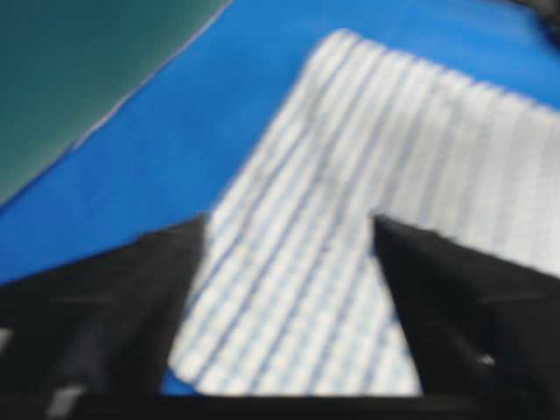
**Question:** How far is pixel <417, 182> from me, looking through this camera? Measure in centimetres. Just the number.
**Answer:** 41.1

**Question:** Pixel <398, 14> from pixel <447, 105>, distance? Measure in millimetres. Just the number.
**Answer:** 136

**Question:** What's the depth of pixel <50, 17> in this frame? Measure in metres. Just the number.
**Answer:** 0.348

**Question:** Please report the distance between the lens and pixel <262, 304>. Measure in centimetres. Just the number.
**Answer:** 33.7

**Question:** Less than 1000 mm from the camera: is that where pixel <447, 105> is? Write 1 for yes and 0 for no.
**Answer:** 1

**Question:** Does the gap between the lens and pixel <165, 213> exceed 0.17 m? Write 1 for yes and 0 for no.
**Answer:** 1

